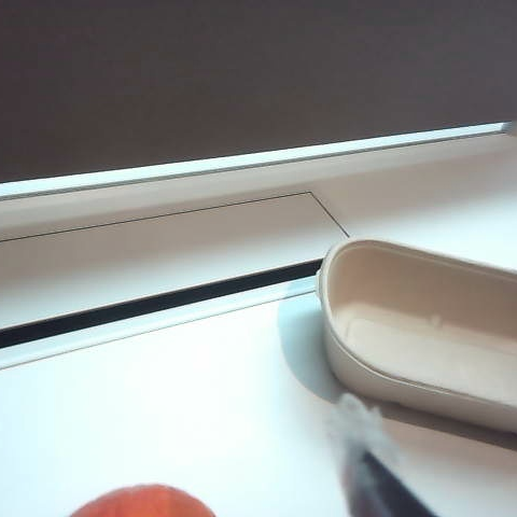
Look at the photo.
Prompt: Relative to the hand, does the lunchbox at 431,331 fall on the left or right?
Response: right

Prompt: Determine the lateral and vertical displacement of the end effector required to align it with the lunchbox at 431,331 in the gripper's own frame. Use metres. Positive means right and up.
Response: [0.166, -0.129]

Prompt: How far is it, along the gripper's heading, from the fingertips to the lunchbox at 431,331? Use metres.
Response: 0.211

